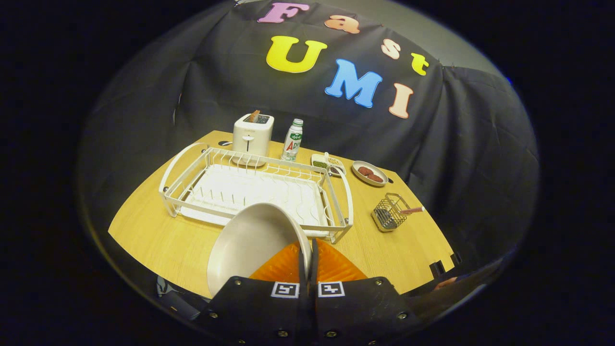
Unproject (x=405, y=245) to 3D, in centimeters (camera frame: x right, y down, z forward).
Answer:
(27.5, 22.1, 36.2)

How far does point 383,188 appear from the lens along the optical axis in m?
0.698

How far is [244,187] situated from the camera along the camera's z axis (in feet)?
1.380

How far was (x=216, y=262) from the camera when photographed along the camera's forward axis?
164 mm

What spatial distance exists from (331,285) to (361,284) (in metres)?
0.016

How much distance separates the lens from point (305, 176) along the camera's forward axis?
557 mm

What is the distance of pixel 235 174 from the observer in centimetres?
45.4

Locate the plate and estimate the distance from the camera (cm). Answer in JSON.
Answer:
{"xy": [250, 245], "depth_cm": 18.8}

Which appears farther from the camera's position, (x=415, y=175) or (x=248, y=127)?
(x=415, y=175)

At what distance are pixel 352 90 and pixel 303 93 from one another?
307mm

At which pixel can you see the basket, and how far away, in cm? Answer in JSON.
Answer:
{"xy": [389, 214], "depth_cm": 43.9}

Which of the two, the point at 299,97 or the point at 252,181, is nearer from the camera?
the point at 252,181

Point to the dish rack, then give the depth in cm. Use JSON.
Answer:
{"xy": [250, 190], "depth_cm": 41.9}

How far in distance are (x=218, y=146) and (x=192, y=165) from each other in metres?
0.316

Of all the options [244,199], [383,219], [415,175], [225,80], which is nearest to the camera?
[244,199]

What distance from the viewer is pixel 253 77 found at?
65.7 cm

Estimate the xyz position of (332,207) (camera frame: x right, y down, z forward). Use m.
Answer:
(0.065, 0.101, 0.475)

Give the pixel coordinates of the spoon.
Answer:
(411, 210)

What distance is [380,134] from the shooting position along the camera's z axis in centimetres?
96.9

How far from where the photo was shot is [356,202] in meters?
0.534

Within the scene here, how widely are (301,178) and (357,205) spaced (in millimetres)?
219
